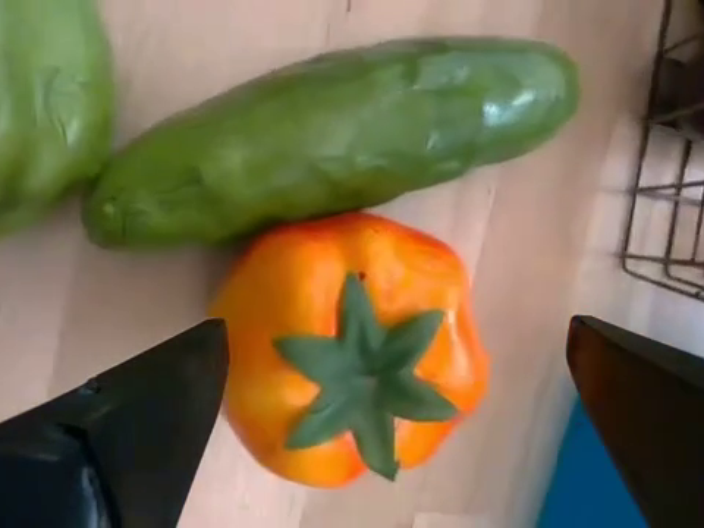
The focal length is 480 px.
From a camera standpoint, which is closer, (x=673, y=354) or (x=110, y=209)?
(x=673, y=354)

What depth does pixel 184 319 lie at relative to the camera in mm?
161

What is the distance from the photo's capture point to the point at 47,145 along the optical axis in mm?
108

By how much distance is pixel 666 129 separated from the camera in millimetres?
216

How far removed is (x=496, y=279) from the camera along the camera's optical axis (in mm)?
197

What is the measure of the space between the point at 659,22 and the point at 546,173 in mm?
88

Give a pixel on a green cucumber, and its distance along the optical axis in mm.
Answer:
[333, 140], 133 mm

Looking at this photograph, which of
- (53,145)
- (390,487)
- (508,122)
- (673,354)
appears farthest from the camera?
(390,487)

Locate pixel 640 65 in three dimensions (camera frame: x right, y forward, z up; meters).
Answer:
(0.126, 0.208, 0.087)

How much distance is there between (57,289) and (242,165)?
0.075 meters

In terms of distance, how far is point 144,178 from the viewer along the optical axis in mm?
125

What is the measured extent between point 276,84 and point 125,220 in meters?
0.057

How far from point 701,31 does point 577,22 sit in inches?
1.94

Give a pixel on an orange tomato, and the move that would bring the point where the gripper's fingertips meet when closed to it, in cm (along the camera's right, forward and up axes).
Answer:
[354, 352], offset (-0.9, 0.8, -0.3)

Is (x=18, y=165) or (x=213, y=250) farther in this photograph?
(x=213, y=250)

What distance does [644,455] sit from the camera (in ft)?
0.272

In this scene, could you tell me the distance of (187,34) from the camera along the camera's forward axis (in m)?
0.154

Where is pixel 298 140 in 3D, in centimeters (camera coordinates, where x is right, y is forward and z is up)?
(-1.5, 13.1, 3.4)

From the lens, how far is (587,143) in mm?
204
